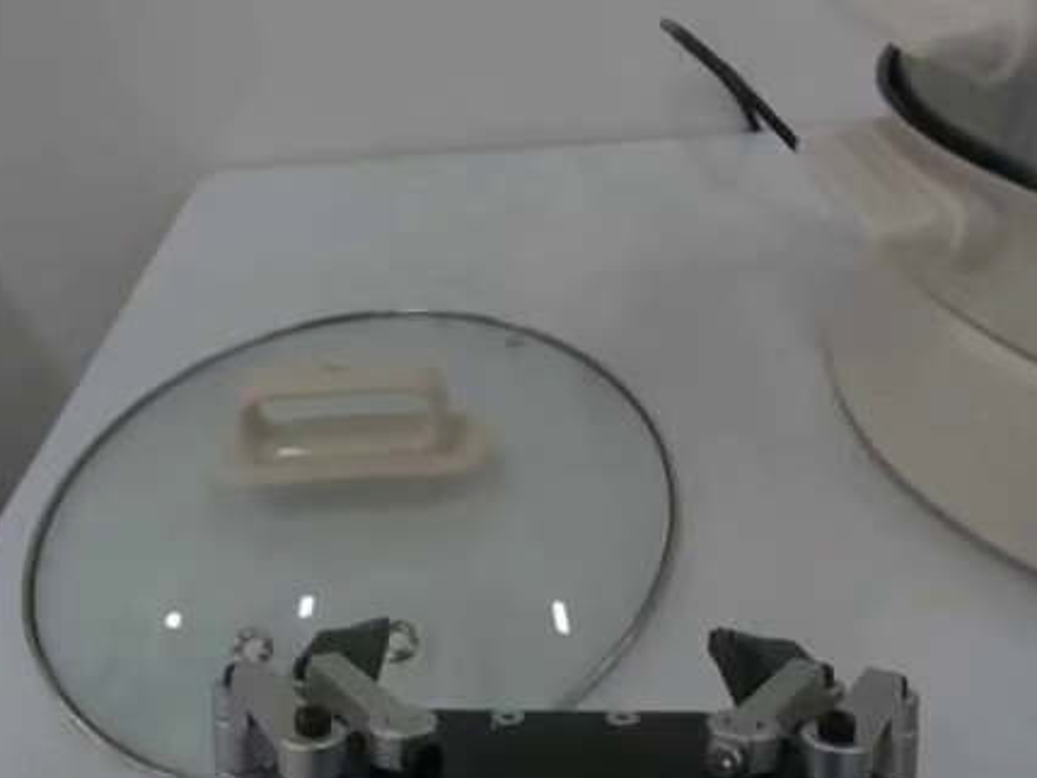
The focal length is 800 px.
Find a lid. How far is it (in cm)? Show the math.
Position in the image: (400, 467)
Edge pixels: (24, 601), (667, 464)
Span in pixels = sqrt((667 - 24)^2 + (601 - 464)^2) = 657 px
Actual span: about 26.9 cm
Depth = focal length * actual span / span in pixels = 800 * 26.9 / 657 = 32.8 cm
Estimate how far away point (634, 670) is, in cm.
28.4
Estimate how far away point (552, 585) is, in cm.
30.5
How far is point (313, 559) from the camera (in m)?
0.320
